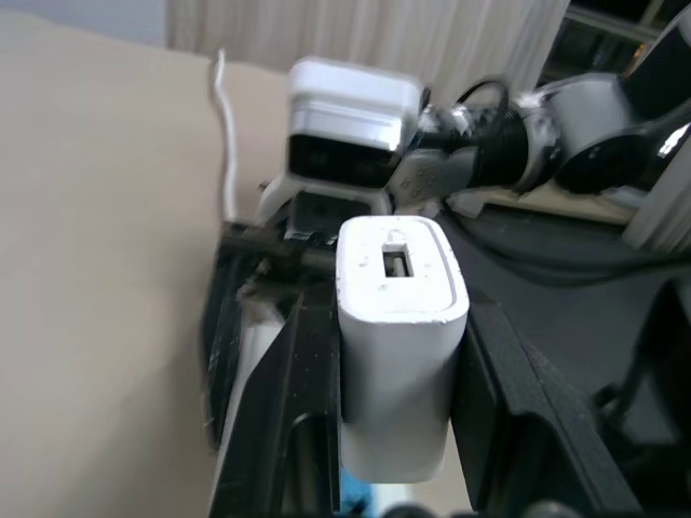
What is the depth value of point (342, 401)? about 8.0 centimetres
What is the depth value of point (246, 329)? about 16.4 centimetres
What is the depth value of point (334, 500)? about 6.5 centimetres
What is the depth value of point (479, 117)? about 27.8 centimetres
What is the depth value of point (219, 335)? about 15.7 centimetres
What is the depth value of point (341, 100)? about 13.9 centimetres
